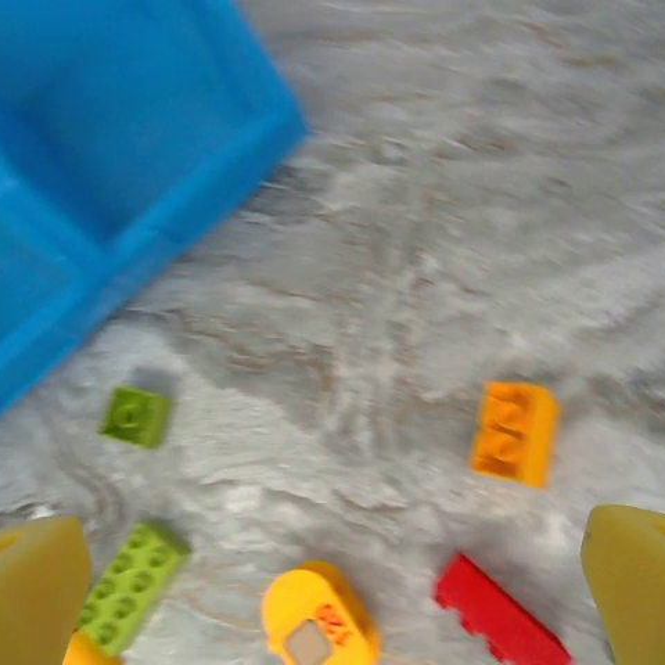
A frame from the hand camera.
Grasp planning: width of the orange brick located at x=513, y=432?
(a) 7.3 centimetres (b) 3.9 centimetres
(b)
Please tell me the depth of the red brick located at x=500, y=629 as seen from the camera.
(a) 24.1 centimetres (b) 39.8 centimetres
(a)
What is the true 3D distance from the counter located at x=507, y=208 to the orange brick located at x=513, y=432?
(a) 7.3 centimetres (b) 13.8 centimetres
(b)
